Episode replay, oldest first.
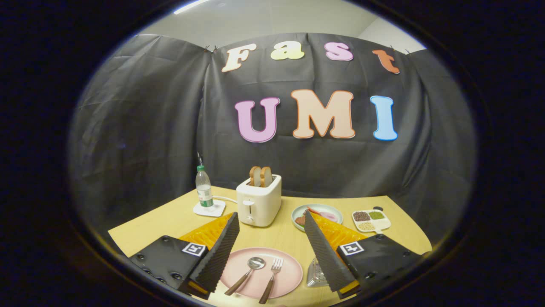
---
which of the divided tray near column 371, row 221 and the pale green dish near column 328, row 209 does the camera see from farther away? The pale green dish
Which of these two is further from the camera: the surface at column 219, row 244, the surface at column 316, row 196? The surface at column 316, row 196
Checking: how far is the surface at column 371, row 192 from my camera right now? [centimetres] Approximately 68.9cm
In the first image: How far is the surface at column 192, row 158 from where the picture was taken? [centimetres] Approximately 87.7cm
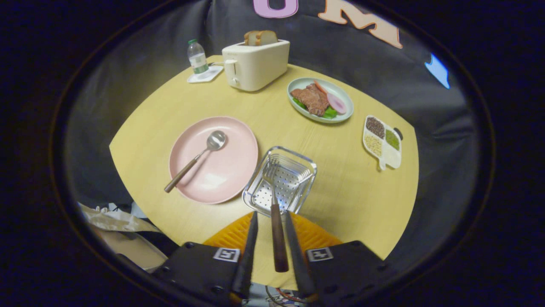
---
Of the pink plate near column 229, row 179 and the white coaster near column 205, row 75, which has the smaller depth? The pink plate
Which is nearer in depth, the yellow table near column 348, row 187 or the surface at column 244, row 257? The surface at column 244, row 257
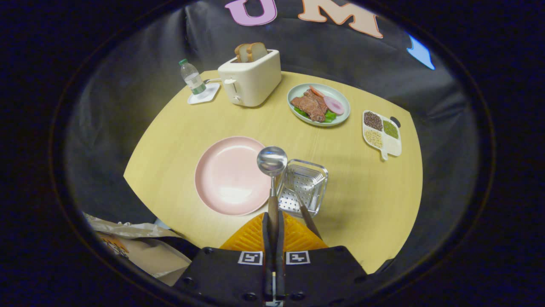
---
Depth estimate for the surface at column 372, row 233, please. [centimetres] Approximately 24.5cm
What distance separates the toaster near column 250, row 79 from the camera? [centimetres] Approximately 30.7cm
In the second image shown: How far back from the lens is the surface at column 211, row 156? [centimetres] Approximately 29.0cm
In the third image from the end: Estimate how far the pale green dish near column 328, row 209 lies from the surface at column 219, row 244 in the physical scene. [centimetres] Approximately 56.1cm
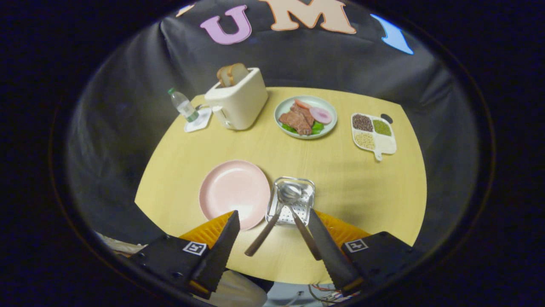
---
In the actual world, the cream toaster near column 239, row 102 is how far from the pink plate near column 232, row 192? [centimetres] Approximately 29.0cm
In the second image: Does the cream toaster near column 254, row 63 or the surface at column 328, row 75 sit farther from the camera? The surface at column 328, row 75
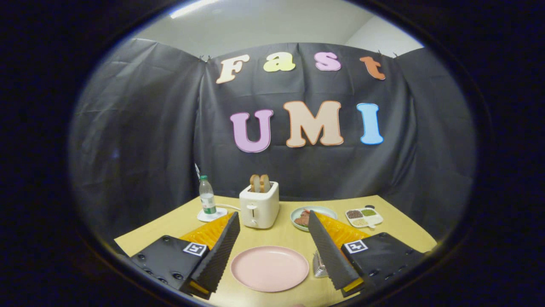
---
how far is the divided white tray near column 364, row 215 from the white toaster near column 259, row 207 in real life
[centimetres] Approximately 46.8cm
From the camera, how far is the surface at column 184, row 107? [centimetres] Approximately 82.2cm
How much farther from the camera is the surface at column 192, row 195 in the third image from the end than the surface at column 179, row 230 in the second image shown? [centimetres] 10.0cm
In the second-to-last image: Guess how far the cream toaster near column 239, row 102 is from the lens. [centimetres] Approximately 35.6cm
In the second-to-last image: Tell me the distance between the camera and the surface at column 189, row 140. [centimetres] Approximately 49.6cm
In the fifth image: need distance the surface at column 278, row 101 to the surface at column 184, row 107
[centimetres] Approximately 71.6cm
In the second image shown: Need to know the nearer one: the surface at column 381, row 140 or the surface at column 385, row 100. The surface at column 381, row 140
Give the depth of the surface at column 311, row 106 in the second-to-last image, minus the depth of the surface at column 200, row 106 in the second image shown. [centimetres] 10.1cm
